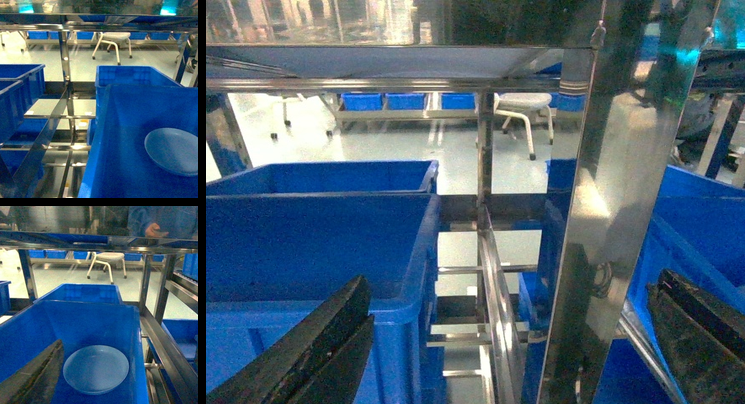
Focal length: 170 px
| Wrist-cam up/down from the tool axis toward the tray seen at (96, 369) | down |
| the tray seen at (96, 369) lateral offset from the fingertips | 7 centimeters to the left |
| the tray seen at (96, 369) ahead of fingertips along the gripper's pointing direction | 25 centimeters |
